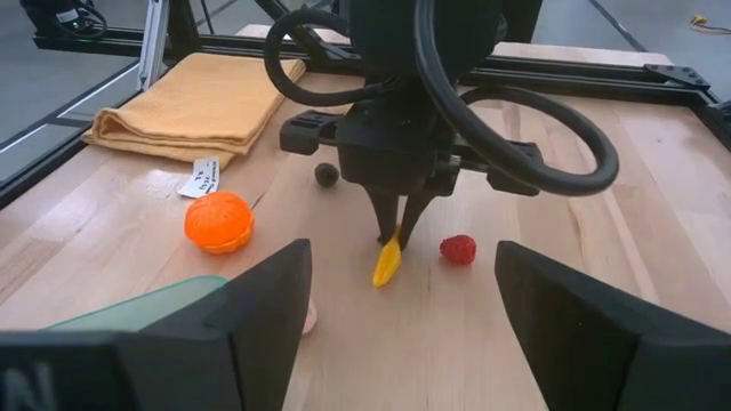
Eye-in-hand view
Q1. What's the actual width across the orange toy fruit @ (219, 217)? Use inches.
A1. About 2.0 in, judging by the image.

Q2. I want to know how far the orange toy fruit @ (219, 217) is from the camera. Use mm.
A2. Maybe 287 mm.

